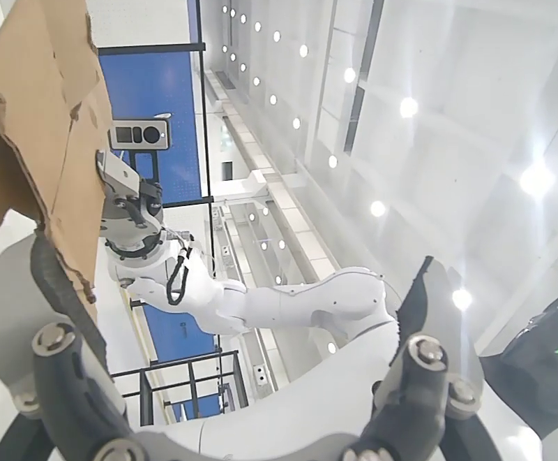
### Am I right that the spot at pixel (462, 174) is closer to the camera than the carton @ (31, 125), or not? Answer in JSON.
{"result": false}

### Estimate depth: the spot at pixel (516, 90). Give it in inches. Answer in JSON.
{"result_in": 149.5}

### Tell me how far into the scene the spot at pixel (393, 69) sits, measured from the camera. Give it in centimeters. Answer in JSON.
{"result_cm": 504.3}

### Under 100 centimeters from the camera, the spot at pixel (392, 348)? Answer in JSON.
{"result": true}

